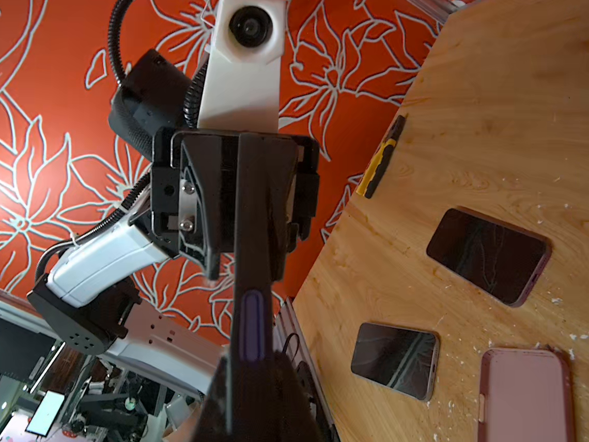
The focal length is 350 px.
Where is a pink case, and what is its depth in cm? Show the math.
Pixel: (526, 438)
Edge pixels: (479, 421), (572, 421)
Apparent span = 572 - 479 = 93 px
True span ~ 7.6 cm
Distance from the camera = focal length * true span / apparent span = 350 * 7.6 / 93 = 28.6 cm
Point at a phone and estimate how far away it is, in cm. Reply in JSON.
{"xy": [495, 255], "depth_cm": 38.6}
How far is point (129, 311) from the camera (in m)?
0.478
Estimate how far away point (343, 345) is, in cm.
57.7
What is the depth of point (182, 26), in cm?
75.5
